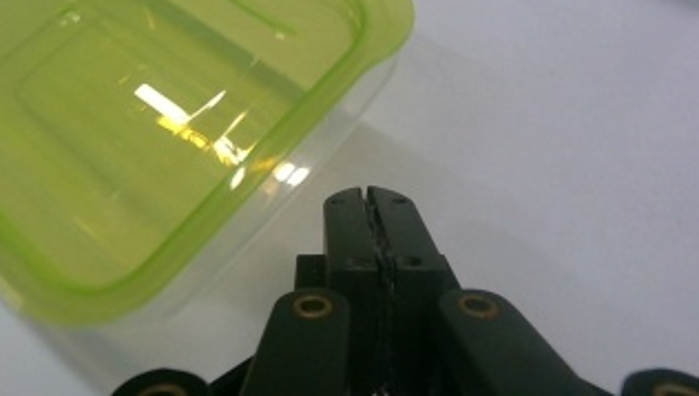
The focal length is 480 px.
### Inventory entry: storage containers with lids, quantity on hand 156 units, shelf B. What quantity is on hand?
156 units

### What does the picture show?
A closed black gripper points toward a clear plastic container with a translucent green lid on a white surface.

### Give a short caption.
Robot gripper beside a green-lidded container

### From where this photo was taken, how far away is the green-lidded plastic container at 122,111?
17.1 centimeters

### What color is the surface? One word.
White

